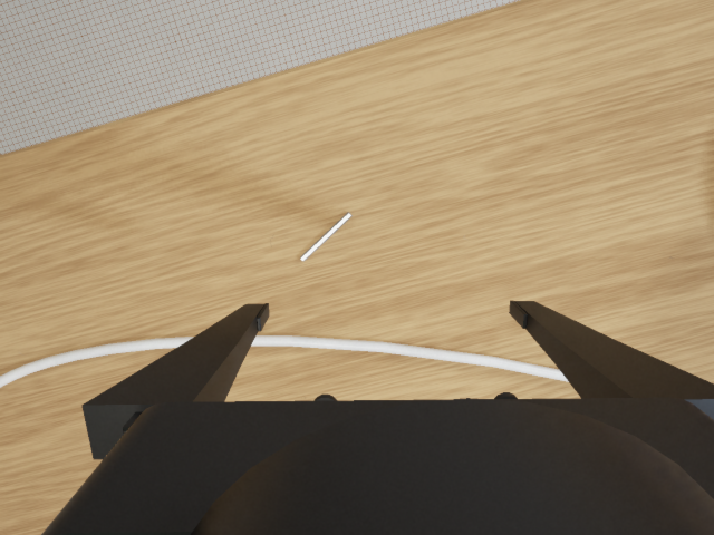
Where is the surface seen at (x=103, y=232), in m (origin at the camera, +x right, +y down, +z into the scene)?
(-0.127, -0.018, 0.216)

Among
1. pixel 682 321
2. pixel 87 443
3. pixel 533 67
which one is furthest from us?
pixel 87 443

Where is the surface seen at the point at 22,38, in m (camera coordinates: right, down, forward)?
(-0.647, -0.444, 0.833)

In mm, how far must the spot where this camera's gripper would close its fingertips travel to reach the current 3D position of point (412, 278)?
66

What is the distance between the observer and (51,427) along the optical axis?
242mm

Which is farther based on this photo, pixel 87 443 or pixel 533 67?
pixel 87 443

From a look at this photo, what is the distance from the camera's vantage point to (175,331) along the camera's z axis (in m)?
0.228

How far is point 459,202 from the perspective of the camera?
0.210 metres

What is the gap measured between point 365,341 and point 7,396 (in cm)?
20.1

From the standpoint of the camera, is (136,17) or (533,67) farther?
(136,17)

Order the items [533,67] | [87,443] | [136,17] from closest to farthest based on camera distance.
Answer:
[533,67]
[87,443]
[136,17]

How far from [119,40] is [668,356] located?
0.995 metres

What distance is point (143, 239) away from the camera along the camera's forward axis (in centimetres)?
21.6

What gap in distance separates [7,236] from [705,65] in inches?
13.52

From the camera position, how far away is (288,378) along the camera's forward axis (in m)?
0.233

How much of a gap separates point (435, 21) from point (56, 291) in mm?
822

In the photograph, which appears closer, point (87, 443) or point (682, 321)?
point (682, 321)

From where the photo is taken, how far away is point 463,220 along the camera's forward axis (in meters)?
0.212

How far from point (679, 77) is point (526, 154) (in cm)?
7.5

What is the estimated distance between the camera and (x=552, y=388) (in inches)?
9.16

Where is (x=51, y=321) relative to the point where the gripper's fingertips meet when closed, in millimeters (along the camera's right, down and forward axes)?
(-173, 14, 71)

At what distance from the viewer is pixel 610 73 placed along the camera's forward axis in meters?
0.195

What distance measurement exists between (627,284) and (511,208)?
73 millimetres

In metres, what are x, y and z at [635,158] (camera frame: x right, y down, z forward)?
(0.132, -0.052, 0.204)

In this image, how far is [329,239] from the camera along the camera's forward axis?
0.215m

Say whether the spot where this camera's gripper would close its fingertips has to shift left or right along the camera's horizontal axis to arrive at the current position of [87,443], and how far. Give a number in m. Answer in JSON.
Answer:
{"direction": "left", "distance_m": 0.165}
